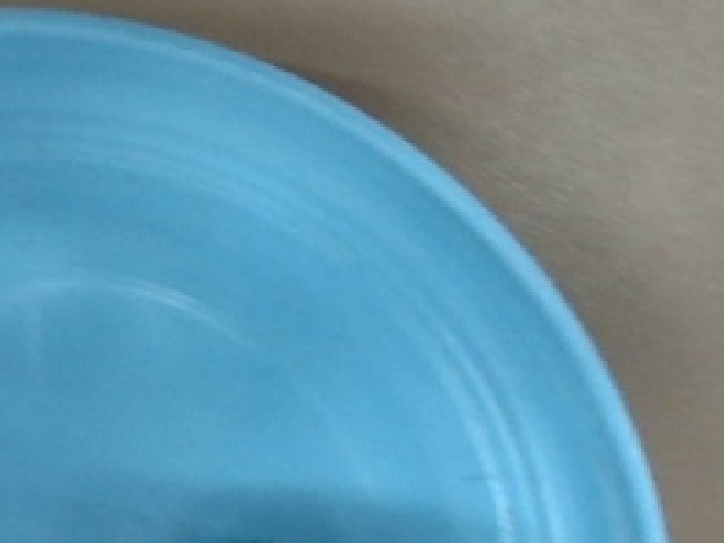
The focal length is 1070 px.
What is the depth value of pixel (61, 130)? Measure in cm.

15.8 cm

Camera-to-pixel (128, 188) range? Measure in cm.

16.3 cm

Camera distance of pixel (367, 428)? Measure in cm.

17.2 cm

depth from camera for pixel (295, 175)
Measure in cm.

15.8 cm

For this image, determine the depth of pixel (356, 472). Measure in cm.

17.4 cm

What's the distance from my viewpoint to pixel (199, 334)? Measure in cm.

17.0 cm

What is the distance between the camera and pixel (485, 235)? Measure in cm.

15.2 cm

